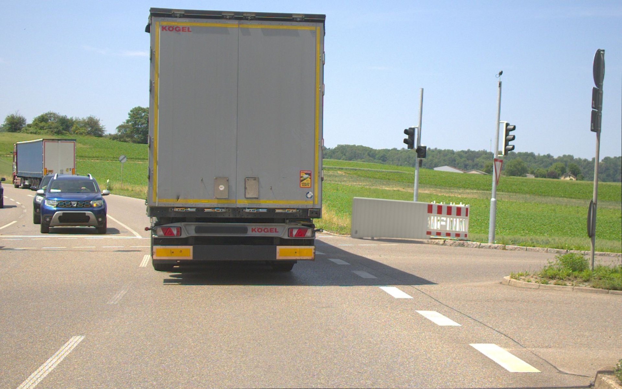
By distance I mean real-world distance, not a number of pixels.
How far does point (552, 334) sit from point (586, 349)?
1105 mm

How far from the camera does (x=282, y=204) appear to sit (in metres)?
15.8

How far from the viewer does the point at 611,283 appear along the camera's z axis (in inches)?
648

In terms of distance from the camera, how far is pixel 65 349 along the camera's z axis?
33.7 ft

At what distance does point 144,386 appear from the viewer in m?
8.30

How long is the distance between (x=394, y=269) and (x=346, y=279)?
254cm

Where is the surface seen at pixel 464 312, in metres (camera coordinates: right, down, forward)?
(1.94, 1.51, 13.90)

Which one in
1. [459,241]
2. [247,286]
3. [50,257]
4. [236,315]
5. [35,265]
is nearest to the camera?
[236,315]

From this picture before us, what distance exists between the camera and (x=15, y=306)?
531 inches

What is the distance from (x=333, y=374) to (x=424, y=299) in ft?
21.1

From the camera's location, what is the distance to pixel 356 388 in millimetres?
8374

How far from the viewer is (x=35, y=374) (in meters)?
8.81

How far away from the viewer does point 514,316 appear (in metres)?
13.3

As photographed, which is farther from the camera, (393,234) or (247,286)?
(393,234)

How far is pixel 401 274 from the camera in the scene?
19.5 m

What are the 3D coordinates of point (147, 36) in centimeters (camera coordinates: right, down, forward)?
(-224, -211, 1538)

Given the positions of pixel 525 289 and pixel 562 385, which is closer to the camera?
pixel 562 385

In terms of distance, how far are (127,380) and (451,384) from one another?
253 cm

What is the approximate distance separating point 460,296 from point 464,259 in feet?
27.9

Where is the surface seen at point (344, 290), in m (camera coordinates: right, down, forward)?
(0.53, 1.45, 16.19)

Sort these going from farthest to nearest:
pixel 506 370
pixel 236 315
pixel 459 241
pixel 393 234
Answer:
pixel 393 234 → pixel 459 241 → pixel 236 315 → pixel 506 370

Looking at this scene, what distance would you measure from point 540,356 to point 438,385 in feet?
6.18

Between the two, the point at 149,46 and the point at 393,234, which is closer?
the point at 149,46
